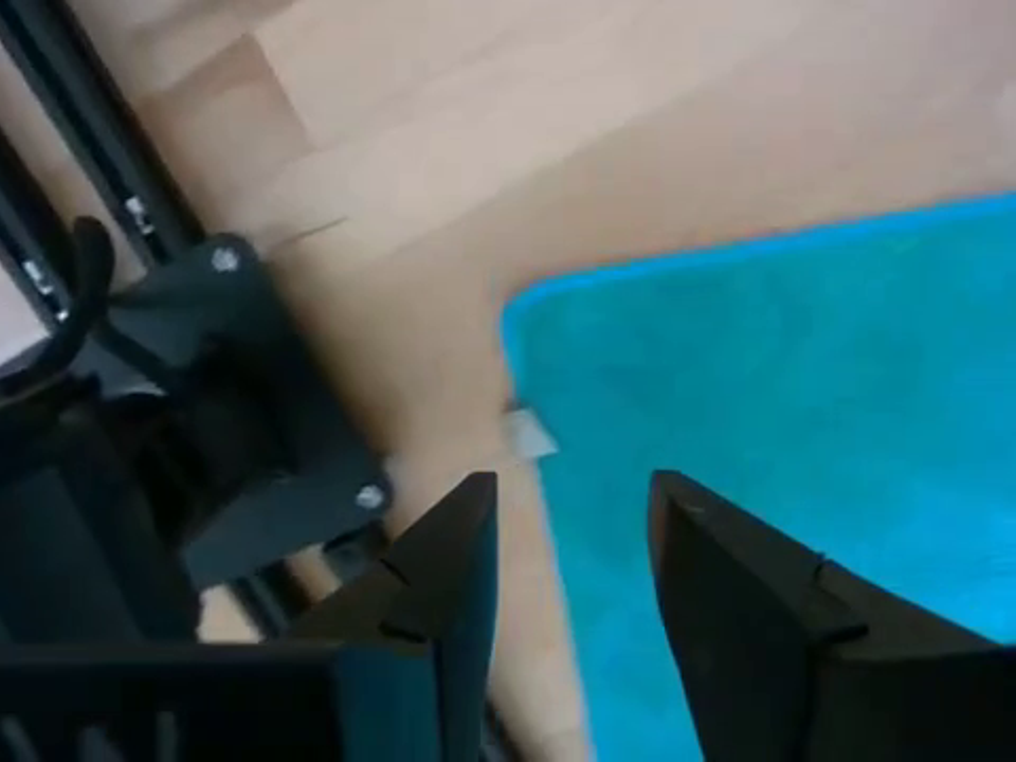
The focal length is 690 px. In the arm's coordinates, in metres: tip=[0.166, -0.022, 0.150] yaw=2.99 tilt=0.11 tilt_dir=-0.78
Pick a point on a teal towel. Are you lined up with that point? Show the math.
Teal towel: pixel (892, 371)
Spot straight below the gripper: (567, 322)
Gap right in the image ≈ 0.120 m
Gap up in the image ≈ -0.015 m
Image right, in the arm's axes = (cos(yaw), sin(yaw)) = (cos(2.99), sin(2.99)) = (-0.989, 0.151)
Image up, in the arm's axes = (-sin(yaw), cos(yaw)) = (-0.151, -0.989)
Move = gap right × image right + gap up × image up = 0.120 × (-0.989, 0.151) + (-0.015) × (-0.151, -0.989) = (-0.116, 0.033) m
Target = tip + move = (0.166, -0.022) + (-0.116, 0.033) = (0.050, 0.011) m
Length of the move = √((-0.116)² + 0.033²) = 0.121 m
Lined up (within 0.02 m)? 0.121 ≥ 0.02, so no
